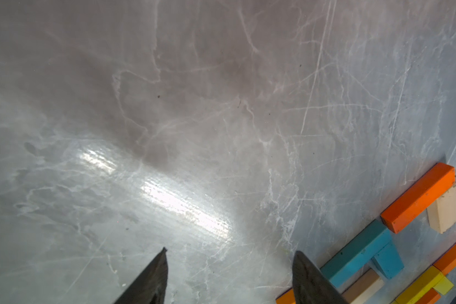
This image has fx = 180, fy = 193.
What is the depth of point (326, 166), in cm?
16.6
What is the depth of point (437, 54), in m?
0.156
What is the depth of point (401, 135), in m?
0.181
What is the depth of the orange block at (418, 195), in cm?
20.8
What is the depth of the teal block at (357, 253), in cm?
20.8
